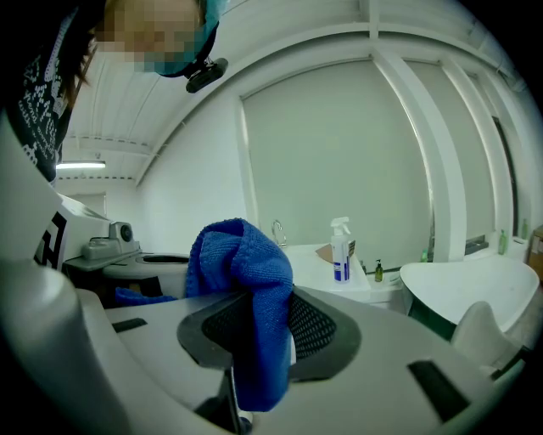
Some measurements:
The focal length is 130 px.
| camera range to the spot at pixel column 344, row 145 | 33.0 inches |
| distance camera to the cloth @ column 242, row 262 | 3.1 inches |
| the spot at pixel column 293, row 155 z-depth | 39.9 inches |
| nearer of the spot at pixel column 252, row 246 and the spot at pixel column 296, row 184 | the spot at pixel column 252, row 246 |
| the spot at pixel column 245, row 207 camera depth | 42.8 inches |
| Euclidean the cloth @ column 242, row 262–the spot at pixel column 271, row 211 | 42.6 inches |
